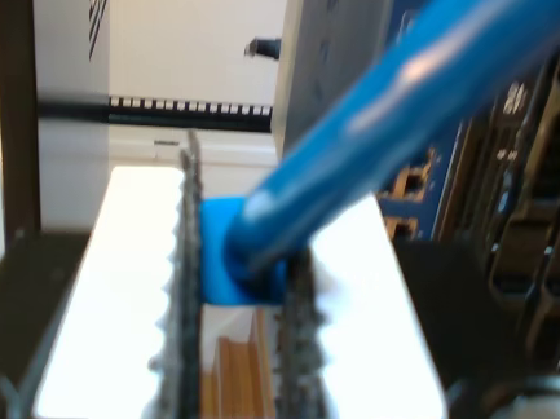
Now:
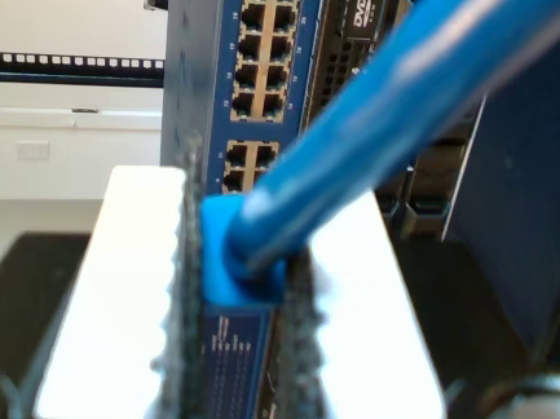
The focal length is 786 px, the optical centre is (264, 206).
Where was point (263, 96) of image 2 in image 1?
[405, 177]
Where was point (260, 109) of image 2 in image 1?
[402, 189]
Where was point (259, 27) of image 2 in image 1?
hidden
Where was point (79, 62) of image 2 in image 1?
[181, 107]
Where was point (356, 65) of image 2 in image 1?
[504, 149]
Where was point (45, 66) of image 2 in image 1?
[150, 110]
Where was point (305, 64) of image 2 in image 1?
[450, 146]
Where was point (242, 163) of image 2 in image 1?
hidden
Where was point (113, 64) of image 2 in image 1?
[213, 109]
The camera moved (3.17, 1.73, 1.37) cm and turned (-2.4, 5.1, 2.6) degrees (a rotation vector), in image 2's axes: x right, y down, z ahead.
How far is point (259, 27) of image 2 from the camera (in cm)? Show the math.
In image 1: hidden, so can't triangulate
Estimated depth ~ 34.4 cm
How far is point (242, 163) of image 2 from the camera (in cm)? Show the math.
In image 1: hidden, so can't triangulate
Estimated depth ~ 37.9 cm
